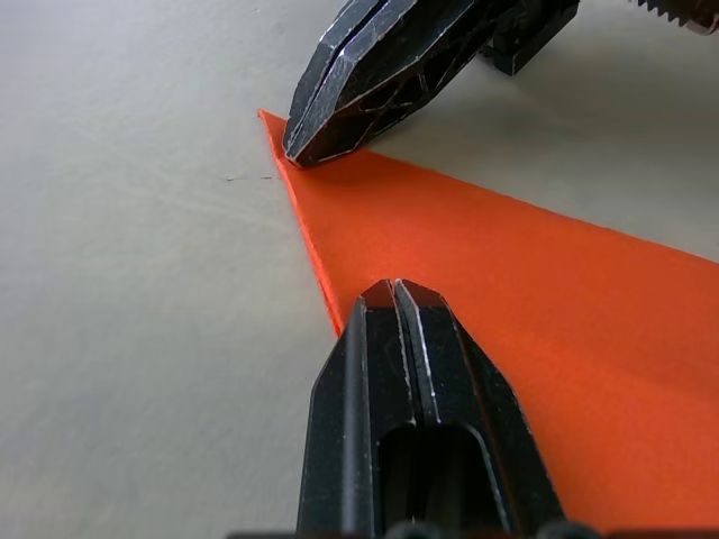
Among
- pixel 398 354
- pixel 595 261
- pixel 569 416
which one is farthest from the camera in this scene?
pixel 595 261

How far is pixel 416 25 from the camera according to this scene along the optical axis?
103mm

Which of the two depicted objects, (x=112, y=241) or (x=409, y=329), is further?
(x=112, y=241)

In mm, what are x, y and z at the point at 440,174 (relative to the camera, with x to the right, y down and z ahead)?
(24, -27, 128)

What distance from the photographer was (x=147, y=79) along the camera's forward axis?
14.8 centimetres

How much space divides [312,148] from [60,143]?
0.08 m

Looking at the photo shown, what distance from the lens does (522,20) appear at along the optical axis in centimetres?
12.5

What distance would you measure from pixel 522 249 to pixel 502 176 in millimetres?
29

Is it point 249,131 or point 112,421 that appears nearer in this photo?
point 112,421

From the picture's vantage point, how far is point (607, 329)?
0.10 metres

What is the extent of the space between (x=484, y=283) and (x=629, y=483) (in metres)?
0.05

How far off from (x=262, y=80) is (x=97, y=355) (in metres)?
0.10

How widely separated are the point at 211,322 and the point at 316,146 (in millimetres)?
53

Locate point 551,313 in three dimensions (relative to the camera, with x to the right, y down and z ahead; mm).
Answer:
(44, 10, 102)

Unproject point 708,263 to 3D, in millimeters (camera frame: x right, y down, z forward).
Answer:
(91, -1, 113)

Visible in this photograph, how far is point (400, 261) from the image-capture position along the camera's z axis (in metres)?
0.11

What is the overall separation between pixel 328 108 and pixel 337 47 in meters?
0.01

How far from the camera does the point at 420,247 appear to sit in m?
0.11

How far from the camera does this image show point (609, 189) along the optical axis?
0.422 feet

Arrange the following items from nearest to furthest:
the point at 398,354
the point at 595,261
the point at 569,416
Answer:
the point at 398,354 < the point at 569,416 < the point at 595,261

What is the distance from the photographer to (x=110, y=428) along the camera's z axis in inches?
3.59

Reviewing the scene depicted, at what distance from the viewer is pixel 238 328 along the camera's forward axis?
0.335ft

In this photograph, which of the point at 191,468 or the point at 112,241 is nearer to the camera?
the point at 191,468
